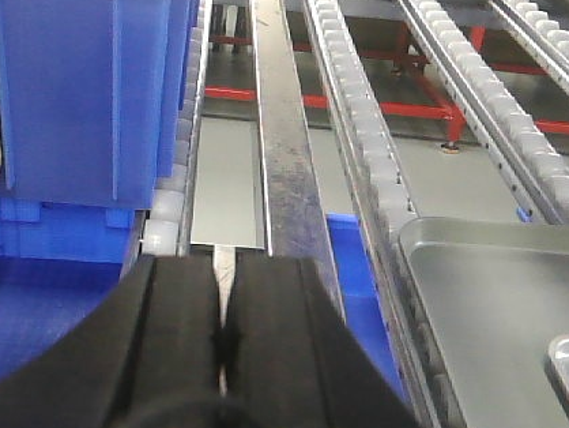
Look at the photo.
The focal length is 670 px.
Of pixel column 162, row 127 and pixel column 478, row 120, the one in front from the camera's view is pixel column 162, row 127.
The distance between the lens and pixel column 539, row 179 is 58.4cm.
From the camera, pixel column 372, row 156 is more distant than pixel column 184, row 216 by 8.1cm.
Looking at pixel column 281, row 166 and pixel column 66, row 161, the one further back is pixel column 281, row 166.
